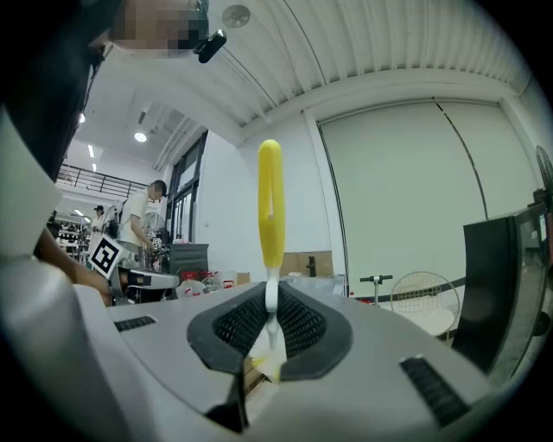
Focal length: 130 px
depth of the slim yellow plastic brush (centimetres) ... 8.5
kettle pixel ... Kettle not visible.
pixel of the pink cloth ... Not in the image.
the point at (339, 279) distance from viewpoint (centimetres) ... 85.7
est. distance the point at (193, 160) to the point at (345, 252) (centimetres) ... 471.6
